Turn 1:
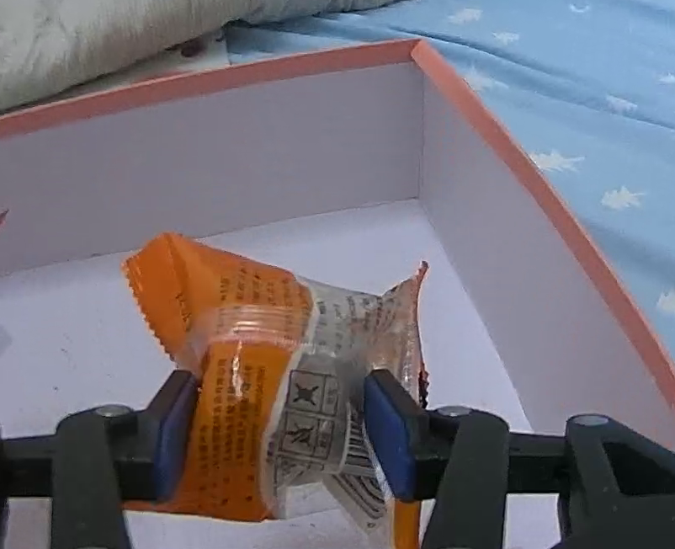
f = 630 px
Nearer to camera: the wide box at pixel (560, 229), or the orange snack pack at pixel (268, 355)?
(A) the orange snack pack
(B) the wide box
(A)
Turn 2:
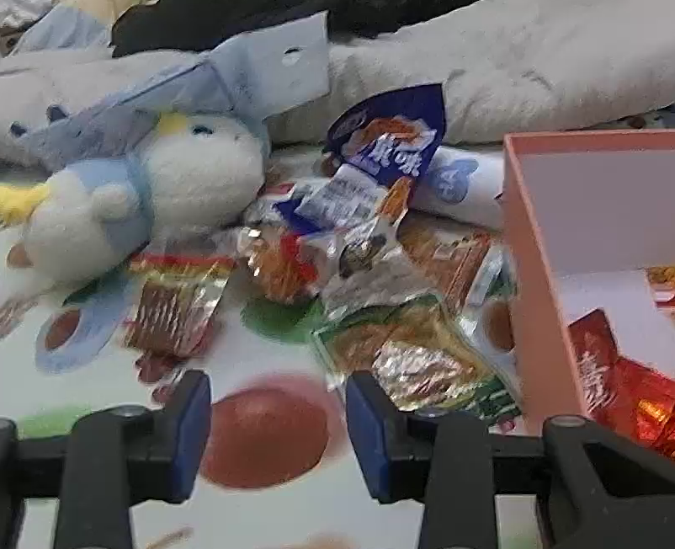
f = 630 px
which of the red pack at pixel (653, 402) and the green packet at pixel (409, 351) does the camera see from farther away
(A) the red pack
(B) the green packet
(B)
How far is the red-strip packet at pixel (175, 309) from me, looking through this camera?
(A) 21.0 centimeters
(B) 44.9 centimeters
(B)
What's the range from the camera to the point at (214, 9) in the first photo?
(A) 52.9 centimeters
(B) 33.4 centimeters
(A)
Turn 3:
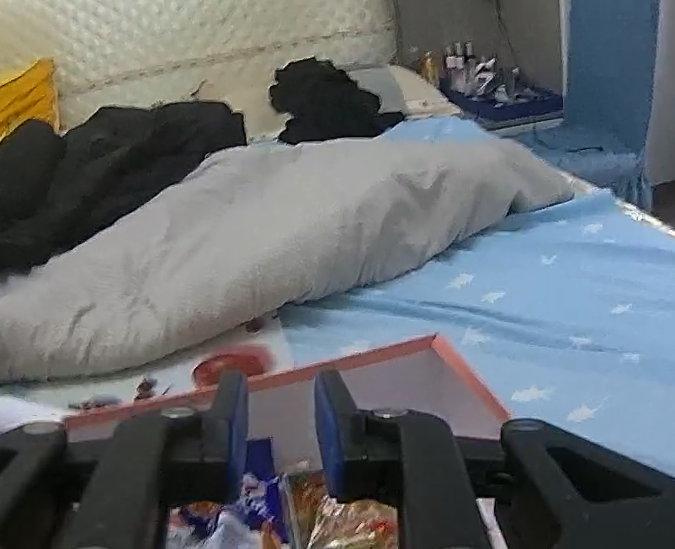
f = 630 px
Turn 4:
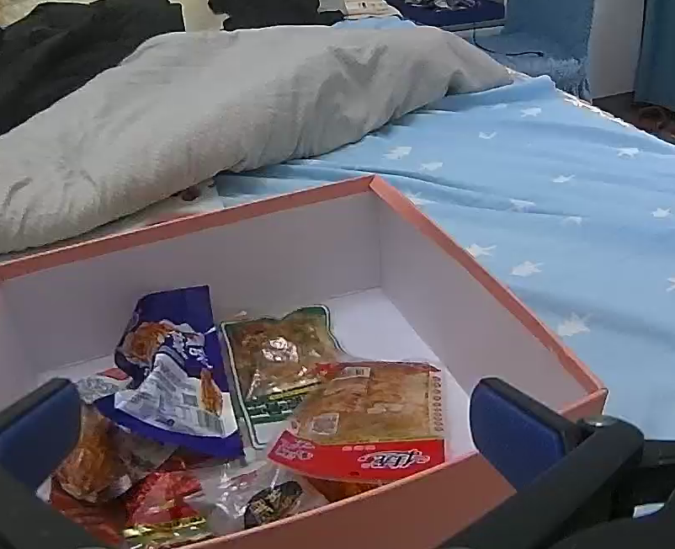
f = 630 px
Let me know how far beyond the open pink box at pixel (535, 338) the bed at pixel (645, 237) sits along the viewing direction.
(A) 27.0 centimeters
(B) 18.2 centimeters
(A)
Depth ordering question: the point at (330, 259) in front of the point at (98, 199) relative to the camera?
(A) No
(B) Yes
(B)
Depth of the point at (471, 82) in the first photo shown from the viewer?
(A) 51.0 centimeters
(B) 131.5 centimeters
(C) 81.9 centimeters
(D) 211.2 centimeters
(A)
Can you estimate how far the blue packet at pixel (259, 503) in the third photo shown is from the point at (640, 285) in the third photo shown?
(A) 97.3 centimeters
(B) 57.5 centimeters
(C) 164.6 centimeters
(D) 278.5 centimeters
(B)
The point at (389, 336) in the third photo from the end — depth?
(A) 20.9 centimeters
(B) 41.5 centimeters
(B)
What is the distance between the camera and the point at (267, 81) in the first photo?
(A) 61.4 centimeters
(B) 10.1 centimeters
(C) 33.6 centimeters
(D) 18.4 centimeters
(C)
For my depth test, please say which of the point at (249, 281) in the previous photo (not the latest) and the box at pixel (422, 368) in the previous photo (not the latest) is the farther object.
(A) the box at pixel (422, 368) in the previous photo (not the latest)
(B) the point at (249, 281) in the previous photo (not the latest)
(B)
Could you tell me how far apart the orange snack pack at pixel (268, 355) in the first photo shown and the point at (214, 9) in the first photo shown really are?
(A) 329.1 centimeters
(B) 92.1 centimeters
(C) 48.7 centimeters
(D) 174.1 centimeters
(C)
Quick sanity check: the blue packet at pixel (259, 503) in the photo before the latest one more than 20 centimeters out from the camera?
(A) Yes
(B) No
(A)
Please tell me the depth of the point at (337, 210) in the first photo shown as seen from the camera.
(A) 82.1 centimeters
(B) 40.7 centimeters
(B)
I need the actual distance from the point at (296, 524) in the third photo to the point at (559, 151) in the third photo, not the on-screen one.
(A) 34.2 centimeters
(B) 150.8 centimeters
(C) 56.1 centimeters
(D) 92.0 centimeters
(B)
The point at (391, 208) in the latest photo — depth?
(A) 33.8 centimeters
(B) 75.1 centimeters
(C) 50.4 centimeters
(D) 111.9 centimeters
(C)
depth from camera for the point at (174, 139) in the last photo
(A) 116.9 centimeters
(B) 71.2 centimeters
(B)
